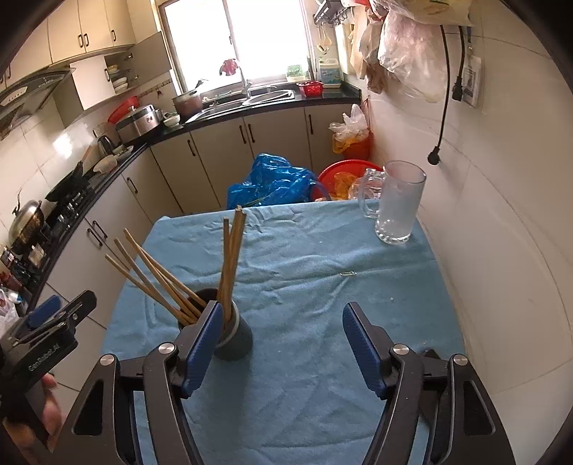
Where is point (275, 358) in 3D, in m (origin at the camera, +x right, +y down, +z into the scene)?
(-0.011, 0.169, 0.304)

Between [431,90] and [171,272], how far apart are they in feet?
2.411

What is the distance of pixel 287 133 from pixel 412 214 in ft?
3.607

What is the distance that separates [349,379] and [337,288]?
0.516ft

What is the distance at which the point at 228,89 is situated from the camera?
1489 mm

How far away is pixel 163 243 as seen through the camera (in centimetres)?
51.6

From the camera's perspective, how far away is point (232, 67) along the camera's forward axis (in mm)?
1116

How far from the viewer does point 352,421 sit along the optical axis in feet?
0.723

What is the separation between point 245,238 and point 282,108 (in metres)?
1.008

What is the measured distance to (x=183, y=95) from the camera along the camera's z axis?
49.64 inches

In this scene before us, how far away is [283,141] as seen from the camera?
49.86 inches

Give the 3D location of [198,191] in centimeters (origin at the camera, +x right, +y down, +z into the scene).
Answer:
(-64.6, -42.8, 158.0)

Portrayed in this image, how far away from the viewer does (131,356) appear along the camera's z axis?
1.045ft

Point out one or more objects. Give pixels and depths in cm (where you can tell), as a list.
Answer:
- worktop [304, 358]: 29.8 cm
- empty glass mug [398, 204]

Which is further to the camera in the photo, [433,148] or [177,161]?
[177,161]

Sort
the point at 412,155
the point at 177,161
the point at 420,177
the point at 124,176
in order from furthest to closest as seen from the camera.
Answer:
the point at 177,161 > the point at 124,176 > the point at 412,155 > the point at 420,177

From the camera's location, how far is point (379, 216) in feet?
1.337

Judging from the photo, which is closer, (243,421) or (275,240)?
(243,421)
